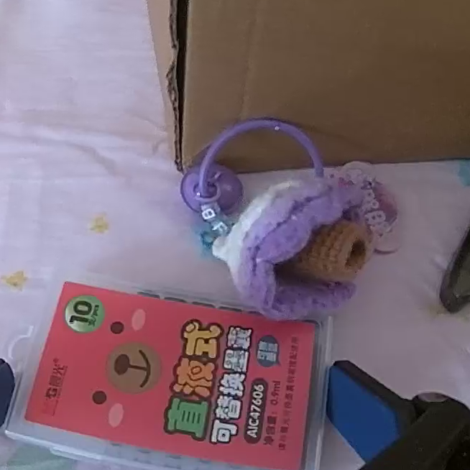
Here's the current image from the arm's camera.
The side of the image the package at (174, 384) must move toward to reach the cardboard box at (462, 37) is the right.
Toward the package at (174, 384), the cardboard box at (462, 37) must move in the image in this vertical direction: down.
